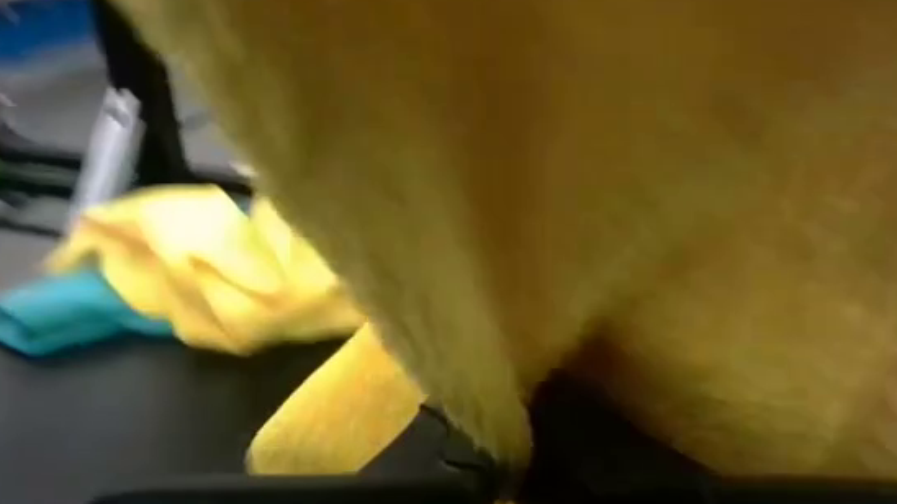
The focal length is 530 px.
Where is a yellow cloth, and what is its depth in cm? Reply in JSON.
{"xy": [211, 269], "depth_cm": 28.5}
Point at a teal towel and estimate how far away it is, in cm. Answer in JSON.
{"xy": [63, 313], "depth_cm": 31.4}
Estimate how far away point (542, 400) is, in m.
0.078
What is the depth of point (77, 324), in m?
0.319
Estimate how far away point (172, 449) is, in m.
0.268
